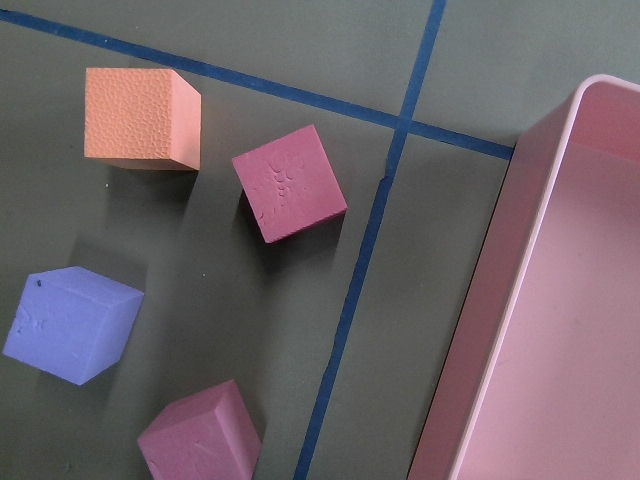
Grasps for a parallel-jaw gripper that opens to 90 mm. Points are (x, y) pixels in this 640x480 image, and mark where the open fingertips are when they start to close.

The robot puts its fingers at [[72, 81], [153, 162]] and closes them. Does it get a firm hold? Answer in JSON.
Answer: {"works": false, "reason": "finger_hits_object"}

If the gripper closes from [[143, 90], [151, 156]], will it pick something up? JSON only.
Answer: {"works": false, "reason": "too_narrow"}

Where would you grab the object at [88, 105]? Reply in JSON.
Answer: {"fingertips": [[143, 65], [151, 181]]}

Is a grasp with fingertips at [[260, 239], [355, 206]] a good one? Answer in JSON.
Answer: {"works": true}

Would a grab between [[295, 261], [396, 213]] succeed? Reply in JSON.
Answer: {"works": false, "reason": "misses"}

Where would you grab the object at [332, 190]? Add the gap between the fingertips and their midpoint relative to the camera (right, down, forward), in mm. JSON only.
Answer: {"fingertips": [[242, 209], [345, 166]], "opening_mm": 82, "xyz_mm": [-20, -37, 339]}

